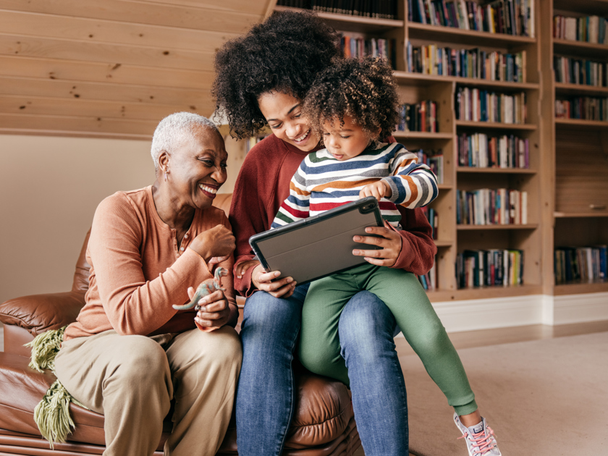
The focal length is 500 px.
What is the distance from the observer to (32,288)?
3.13 m

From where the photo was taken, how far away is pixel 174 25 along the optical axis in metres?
2.50

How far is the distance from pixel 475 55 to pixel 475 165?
75 centimetres

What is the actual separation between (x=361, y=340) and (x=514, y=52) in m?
3.30

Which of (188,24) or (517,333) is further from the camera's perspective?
(517,333)

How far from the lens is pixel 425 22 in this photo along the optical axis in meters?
3.30

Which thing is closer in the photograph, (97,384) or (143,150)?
(97,384)

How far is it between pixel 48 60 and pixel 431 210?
2438mm

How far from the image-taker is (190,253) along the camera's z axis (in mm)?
1218

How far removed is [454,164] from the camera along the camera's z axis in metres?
3.32

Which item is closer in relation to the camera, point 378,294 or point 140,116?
point 378,294

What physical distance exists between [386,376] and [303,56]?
3.13 ft

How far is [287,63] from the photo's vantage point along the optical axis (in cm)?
148

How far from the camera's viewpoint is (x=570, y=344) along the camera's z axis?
2.97 m

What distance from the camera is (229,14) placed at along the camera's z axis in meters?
2.52

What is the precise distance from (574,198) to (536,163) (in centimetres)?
62

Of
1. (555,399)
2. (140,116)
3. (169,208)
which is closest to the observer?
(169,208)

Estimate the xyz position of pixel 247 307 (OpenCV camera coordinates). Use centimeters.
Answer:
(-15, 20, 129)

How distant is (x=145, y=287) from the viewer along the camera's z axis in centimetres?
116

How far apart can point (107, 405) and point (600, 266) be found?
12.8 ft

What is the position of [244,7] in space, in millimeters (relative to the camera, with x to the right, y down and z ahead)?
(-300, -1108, 2523)

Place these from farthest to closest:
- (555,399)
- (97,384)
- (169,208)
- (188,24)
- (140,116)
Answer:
1. (140,116)
2. (188,24)
3. (555,399)
4. (169,208)
5. (97,384)

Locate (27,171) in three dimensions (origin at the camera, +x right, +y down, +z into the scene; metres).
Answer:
(-1.69, -0.35, 3.07)
